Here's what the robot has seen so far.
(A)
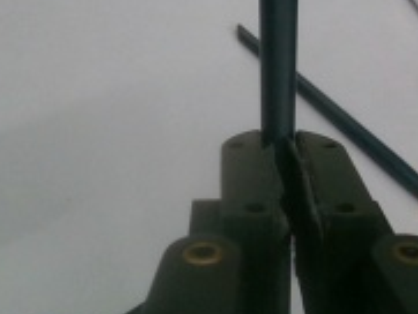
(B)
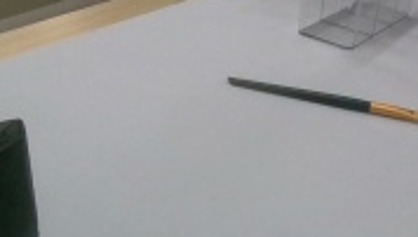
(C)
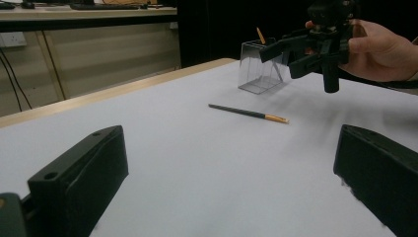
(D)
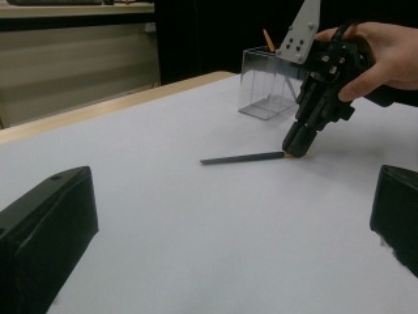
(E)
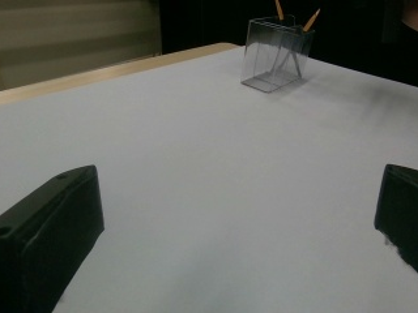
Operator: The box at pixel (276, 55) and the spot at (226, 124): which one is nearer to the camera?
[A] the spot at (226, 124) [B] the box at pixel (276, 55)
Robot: A
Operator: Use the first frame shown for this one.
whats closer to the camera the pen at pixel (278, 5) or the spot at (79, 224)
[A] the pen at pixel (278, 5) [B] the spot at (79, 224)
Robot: A
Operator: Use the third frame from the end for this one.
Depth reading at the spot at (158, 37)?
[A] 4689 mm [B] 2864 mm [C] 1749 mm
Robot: C
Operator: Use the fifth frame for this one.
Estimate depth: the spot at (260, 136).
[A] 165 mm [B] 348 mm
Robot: B
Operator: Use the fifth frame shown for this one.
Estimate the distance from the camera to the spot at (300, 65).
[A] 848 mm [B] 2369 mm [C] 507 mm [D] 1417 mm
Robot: C
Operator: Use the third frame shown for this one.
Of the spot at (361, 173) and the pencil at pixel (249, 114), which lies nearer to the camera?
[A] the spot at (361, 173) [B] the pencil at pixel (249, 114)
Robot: A
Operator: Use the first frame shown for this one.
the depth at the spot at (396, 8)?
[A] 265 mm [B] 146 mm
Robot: A
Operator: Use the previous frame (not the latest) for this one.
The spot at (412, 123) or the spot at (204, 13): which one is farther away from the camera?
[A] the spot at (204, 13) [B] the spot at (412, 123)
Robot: A
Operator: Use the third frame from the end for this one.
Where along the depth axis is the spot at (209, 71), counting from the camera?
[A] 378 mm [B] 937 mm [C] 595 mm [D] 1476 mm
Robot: C
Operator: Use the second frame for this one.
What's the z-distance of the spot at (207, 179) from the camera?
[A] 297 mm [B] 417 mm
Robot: A
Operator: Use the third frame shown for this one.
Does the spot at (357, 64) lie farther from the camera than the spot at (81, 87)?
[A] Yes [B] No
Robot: B
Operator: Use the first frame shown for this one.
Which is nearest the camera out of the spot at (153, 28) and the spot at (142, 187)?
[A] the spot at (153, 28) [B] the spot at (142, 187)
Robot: B
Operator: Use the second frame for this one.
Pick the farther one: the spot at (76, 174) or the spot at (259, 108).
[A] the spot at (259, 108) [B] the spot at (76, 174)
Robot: A
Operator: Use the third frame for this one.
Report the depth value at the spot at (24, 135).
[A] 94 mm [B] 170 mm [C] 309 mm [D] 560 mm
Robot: C
